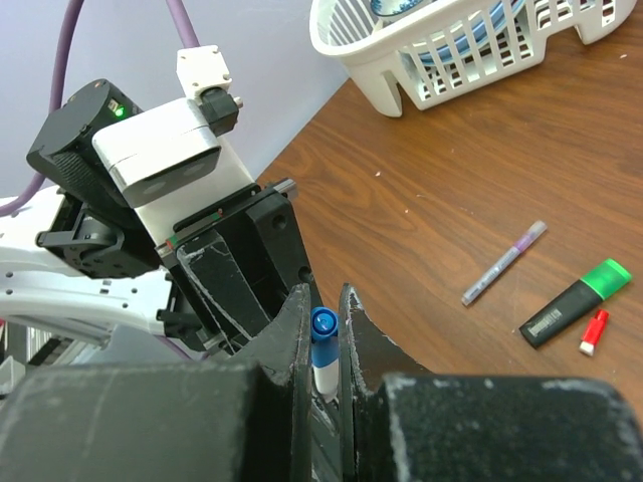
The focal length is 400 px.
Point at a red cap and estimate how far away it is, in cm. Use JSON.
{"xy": [595, 332], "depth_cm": 34.4}
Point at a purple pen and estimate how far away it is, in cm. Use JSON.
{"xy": [504, 263], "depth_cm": 41.6}
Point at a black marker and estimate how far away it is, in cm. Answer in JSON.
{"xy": [558, 314], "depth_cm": 36.3}
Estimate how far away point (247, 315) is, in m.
0.198
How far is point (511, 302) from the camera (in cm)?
40.4
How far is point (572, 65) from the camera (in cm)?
49.0
